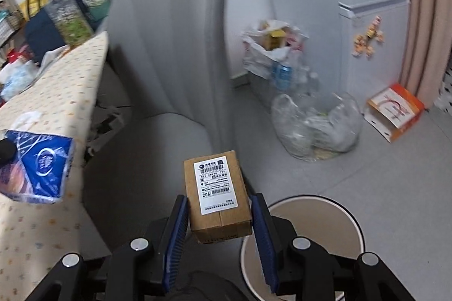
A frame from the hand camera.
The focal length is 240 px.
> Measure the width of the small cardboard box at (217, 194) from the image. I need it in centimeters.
3.0 centimeters
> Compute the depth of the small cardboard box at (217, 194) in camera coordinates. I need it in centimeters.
11.9 centimeters
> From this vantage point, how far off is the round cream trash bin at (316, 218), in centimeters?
48.0 centimeters
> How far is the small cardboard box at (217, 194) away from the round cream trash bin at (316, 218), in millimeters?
451 millimeters
